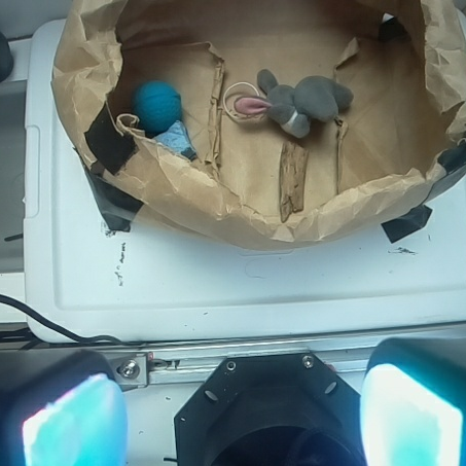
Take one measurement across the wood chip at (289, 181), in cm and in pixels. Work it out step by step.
Actual size ≈ 2.2 cm
Edge pixels: (279, 181), (305, 183)
Apparent size = √((305 - 279)² + (183 - 181)²) = 26 px
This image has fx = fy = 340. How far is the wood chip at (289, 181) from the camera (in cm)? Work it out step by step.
Depth = focal length · actual size / apparent size = 340 · 2.2 / 26 = 28.8 cm
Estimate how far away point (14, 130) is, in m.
0.353
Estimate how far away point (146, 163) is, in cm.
17.2
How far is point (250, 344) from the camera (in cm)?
27.2
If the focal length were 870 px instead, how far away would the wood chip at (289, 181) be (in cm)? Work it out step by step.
Depth = focal length · actual size / apparent size = 870 · 2.2 / 26 = 73.6 cm
